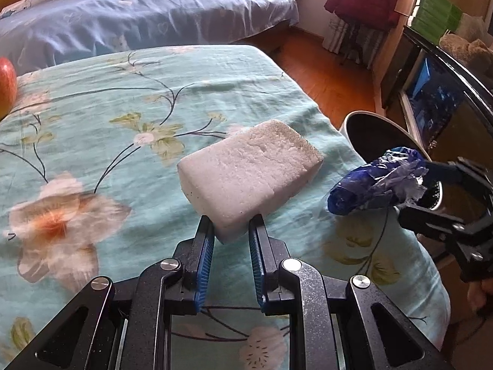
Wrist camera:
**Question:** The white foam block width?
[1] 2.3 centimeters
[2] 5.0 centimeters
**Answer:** 2

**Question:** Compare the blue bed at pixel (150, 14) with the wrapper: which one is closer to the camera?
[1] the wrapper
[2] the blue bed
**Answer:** 1

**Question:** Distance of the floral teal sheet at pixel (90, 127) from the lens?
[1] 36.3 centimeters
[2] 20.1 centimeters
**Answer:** 2

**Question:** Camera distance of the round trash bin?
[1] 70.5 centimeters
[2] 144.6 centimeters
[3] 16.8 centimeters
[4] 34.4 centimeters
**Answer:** 4

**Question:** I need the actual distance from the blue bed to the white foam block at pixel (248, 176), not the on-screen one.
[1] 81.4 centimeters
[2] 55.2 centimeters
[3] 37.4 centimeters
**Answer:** 2

